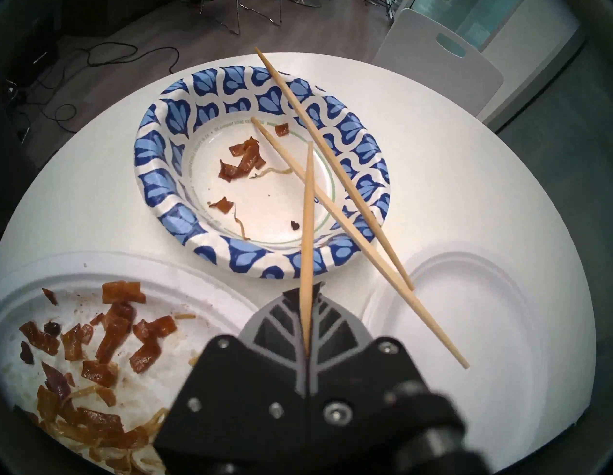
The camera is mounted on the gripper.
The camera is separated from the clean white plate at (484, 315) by 21.3 cm.
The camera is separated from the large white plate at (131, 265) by 11.8 cm.
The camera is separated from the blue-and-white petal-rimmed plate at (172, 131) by 14.6 cm.
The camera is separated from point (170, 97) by 14.2 cm.
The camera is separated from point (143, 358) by 11.7 cm.
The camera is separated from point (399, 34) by 64.4 cm.
